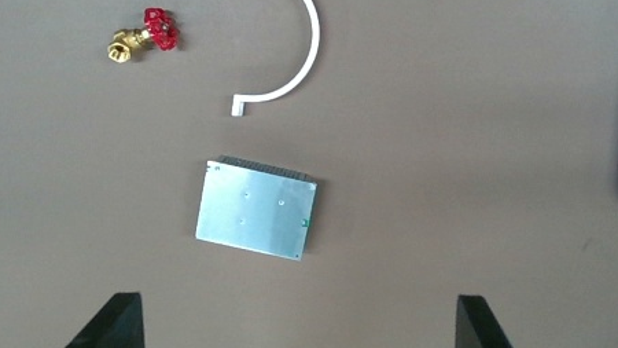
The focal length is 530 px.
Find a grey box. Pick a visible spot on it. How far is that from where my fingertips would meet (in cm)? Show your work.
Where the fingertips would meet: at (299, 324), depth ≈ 16.4 cm
Grey box: at (256, 207), depth ≈ 62.8 cm
Ahead = object depth − fingertip depth = 62.8 − 16.4 = 46.4 cm
Right of the fingertips ≈ -8.0 cm
Down from the fingertips ≈ 3.7 cm
Straight-line distance = √(ahead² + right² + down²) = √(46.4² + (-8.0)² + 3.7²) = 47.2 cm
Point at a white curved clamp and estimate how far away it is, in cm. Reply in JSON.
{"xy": [241, 99], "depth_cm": 62.2}
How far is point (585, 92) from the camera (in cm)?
62.9
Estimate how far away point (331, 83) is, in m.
0.637
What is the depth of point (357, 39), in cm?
62.8
